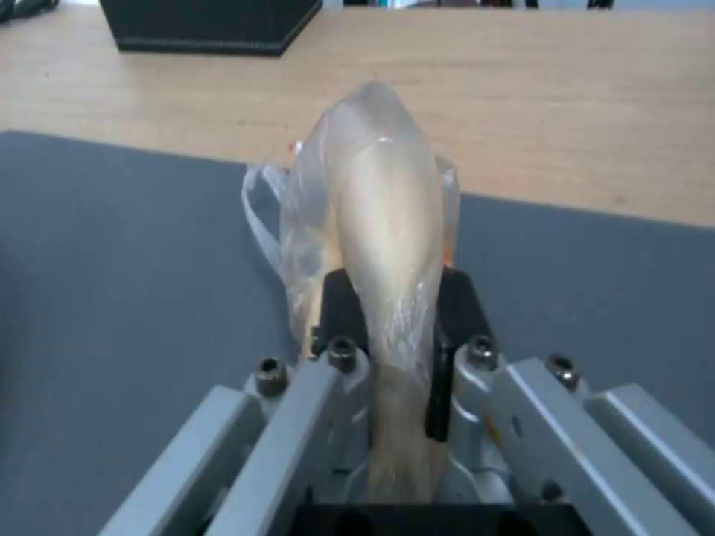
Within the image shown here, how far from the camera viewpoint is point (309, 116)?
0.27 m

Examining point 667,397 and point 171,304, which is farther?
point 171,304

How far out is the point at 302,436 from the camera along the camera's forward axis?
64 mm

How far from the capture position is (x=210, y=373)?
156 millimetres

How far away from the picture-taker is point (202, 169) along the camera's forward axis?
24.2cm

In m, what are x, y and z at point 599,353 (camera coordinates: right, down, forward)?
(0.094, 0.025, 0.142)

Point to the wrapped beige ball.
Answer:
(384, 216)

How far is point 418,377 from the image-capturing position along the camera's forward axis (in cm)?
9.7

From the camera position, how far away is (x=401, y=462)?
9.7 cm

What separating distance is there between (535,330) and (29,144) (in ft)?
1.21

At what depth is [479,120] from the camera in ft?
0.82

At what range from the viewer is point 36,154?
272mm

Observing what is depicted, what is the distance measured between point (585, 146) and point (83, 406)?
0.28 metres

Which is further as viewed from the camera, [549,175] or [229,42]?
[229,42]

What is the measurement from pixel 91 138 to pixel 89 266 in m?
0.13

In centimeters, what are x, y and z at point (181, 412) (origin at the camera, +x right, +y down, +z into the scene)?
(-7.3, 4.5, 14.8)

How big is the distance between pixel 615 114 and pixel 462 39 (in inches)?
5.59

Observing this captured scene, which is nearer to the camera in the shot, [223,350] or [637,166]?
[223,350]
